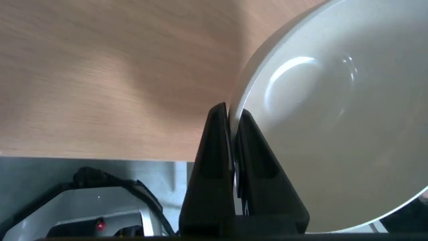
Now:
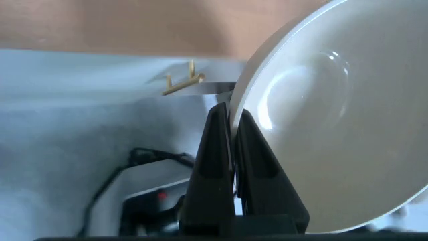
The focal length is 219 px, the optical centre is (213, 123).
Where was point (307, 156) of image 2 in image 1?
out of view
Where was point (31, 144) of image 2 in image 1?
out of view
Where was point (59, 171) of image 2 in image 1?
out of view
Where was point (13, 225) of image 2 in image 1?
out of view
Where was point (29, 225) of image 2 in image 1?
out of view
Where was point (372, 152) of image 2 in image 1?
out of view
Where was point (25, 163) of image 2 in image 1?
out of view
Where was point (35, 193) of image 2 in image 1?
out of view
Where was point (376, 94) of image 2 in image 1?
out of view
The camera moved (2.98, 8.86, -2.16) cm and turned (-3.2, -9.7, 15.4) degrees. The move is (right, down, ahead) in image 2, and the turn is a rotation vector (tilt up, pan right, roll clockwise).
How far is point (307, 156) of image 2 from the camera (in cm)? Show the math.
Same point in image 1: out of view, so can't triangulate
Estimated depth ~ 19.5 cm
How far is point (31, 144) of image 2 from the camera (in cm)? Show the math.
Same point in image 1: out of view, so can't triangulate
Estimated depth ~ 73.2 cm
